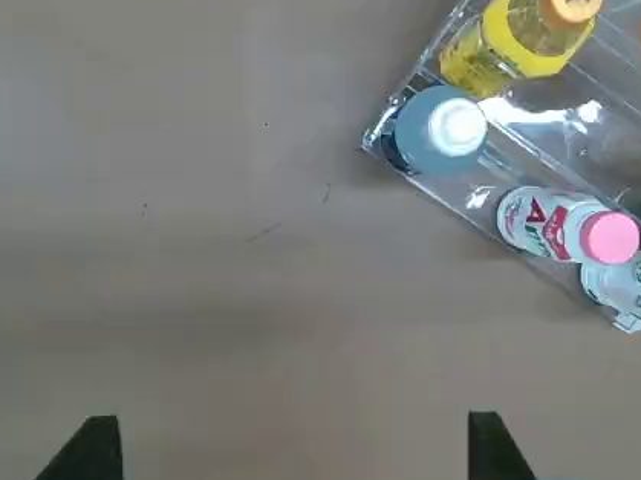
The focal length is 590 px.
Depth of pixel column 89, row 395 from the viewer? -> 66 cm.
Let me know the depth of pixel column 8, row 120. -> 62 cm.
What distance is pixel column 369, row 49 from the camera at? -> 61 cm.
